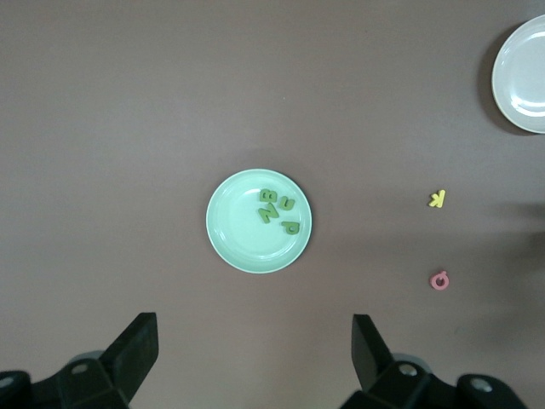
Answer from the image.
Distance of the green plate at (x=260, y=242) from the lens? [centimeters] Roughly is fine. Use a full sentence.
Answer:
The green plate at (x=260, y=242) is at a depth of 65 centimeters.
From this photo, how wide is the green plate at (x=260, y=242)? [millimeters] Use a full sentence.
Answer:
From the image, the width of the green plate at (x=260, y=242) is estimated at 198 millimeters.
